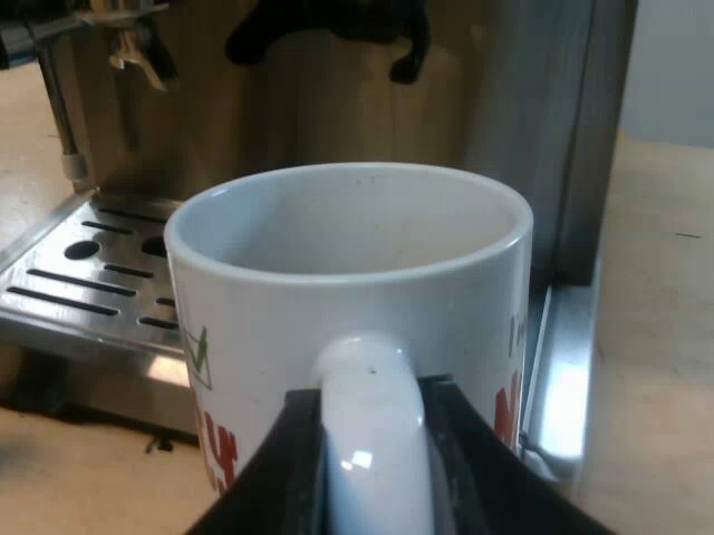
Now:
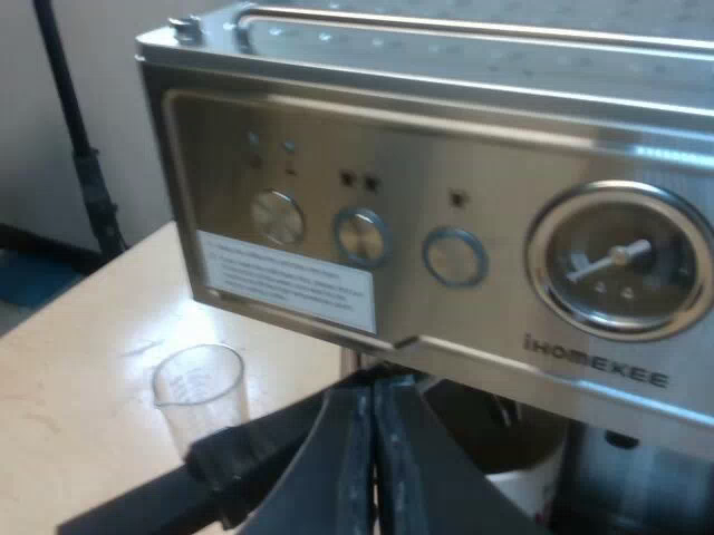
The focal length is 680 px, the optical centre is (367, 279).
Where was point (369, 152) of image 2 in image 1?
out of view
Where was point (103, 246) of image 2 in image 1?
out of view
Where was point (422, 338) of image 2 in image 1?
out of view
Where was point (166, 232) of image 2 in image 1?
out of view
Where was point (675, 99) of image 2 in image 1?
out of view
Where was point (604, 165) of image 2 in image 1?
out of view
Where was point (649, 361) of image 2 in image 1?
out of view
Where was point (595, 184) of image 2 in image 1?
out of view
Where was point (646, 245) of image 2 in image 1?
out of view
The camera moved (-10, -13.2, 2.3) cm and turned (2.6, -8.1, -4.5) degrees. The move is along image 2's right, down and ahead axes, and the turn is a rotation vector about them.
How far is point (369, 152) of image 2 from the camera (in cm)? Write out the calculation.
In image 1: out of view, so can't triangulate
Depth: about 19.4 cm
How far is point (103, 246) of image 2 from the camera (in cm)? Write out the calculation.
In image 1: out of view, so can't triangulate
Depth: about 119.5 cm
